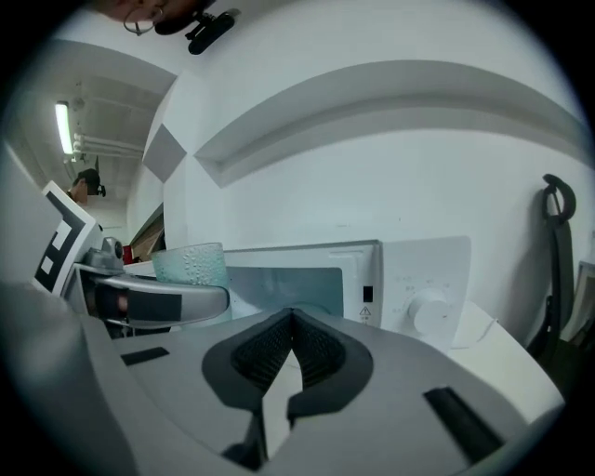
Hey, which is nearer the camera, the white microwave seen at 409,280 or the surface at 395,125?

the white microwave seen at 409,280

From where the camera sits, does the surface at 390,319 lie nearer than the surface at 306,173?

yes

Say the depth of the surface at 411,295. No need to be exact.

109 mm

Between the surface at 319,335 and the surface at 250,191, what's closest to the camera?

the surface at 319,335

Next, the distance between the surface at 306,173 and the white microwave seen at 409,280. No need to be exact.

450 mm

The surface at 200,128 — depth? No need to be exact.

484 mm

